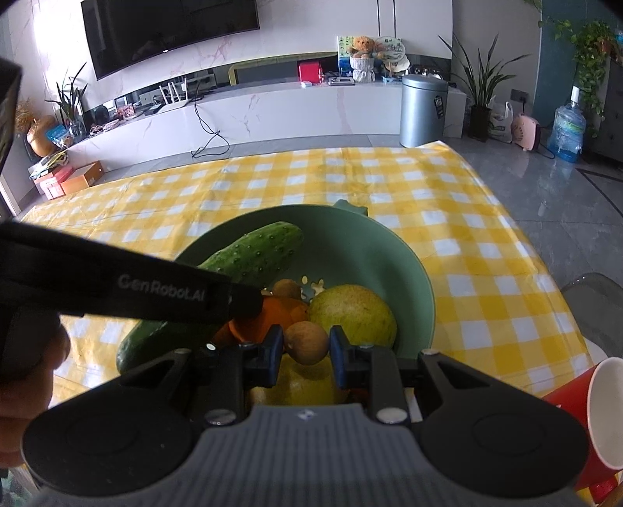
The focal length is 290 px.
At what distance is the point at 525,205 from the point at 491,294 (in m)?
1.16

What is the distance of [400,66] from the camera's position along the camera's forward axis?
1.41 metres

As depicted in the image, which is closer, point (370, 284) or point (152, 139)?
point (370, 284)

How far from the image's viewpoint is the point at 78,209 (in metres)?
0.50

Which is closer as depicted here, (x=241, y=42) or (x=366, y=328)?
(x=366, y=328)

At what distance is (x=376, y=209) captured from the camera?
0.38 m

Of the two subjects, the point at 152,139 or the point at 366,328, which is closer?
the point at 366,328

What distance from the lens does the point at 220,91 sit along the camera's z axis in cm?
157.6

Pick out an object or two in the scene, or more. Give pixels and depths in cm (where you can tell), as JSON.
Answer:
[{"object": "yellow fruit", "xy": [308, 384], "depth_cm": 15.6}, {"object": "orange fruit", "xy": [280, 312]}, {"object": "cucumber", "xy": [257, 254], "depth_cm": 17.8}, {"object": "small brown round fruit", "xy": [307, 342], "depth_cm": 13.5}, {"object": "yellow-green pear", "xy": [352, 314], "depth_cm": 19.3}]

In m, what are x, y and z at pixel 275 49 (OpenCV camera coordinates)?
(-0.196, -1.302, 1.436)

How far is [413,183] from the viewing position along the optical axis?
410 mm

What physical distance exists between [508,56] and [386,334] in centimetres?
224.4

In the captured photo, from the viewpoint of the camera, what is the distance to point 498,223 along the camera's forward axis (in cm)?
33.8

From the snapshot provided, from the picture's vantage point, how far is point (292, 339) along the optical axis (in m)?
0.14

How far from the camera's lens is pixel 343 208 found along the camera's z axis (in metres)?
0.25

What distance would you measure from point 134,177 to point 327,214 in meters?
0.52

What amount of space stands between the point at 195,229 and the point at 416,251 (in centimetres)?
28.6

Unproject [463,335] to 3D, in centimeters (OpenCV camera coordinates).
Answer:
(14.1, 6.6, 23.0)
